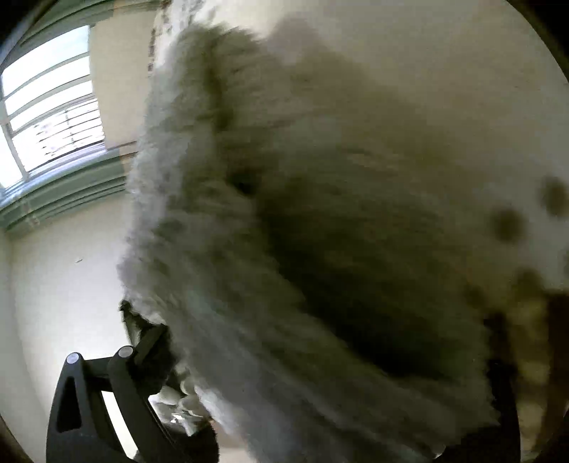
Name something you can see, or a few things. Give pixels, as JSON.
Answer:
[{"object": "window", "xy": [43, 107]}, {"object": "pants", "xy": [285, 249]}]

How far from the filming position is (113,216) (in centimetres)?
183.6

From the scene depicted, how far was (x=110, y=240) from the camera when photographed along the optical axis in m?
1.794

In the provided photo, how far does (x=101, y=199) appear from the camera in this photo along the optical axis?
1.585 metres
